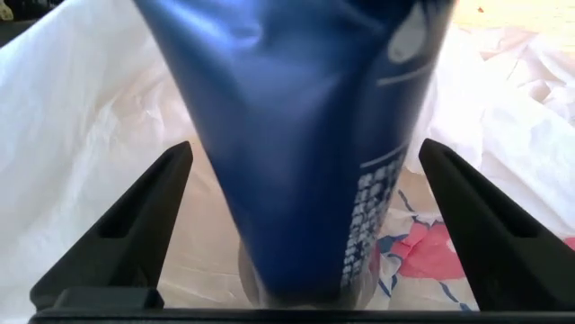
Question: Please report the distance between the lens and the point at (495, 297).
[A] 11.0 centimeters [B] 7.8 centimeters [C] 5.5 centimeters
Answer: [B] 7.8 centimeters

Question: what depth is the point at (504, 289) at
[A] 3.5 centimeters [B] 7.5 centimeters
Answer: [B] 7.5 centimeters

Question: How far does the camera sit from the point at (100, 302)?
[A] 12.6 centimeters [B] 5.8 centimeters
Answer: [B] 5.8 centimeters

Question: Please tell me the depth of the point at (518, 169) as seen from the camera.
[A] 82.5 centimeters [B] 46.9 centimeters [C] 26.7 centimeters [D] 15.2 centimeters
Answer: [D] 15.2 centimeters

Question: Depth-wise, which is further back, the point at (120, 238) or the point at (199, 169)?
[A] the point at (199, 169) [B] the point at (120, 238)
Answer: [A] the point at (199, 169)

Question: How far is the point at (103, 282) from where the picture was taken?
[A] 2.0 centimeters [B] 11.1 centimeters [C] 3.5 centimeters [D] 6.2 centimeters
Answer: [D] 6.2 centimeters

